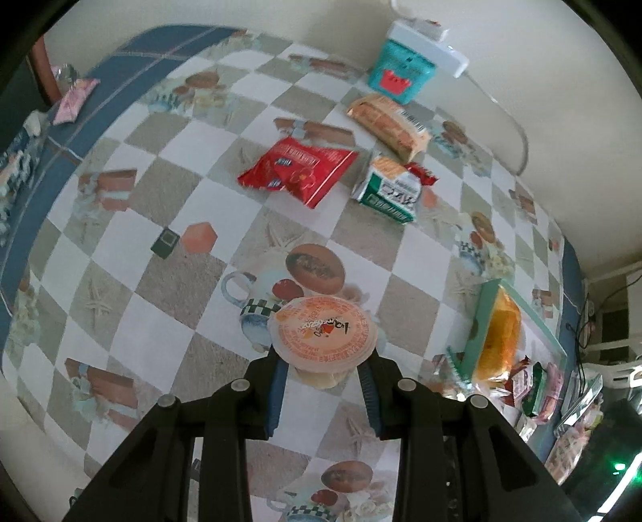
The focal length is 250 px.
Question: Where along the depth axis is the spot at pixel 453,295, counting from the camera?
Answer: 9.5 inches

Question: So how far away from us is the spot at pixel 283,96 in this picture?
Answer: 9.6 inches

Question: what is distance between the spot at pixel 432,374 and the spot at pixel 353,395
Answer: 3.4 inches

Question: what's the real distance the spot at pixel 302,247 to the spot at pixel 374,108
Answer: 7.4 inches

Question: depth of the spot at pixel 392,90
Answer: 10.9 inches

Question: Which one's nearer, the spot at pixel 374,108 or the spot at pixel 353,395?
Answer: the spot at pixel 353,395

